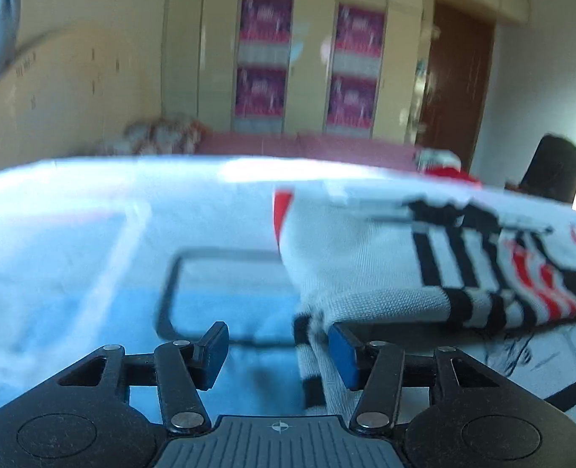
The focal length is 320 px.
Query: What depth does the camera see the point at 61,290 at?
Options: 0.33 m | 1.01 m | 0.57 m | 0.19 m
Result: 0.19 m
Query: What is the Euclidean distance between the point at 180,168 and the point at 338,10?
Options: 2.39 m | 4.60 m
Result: 2.39 m
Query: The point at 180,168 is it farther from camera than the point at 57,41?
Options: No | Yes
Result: No
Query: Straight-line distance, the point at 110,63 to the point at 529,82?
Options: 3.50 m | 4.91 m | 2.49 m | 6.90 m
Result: 3.50 m
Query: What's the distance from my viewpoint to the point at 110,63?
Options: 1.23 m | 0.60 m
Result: 1.23 m
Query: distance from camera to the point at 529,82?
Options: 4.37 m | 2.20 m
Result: 2.20 m
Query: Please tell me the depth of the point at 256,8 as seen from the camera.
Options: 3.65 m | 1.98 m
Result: 1.98 m
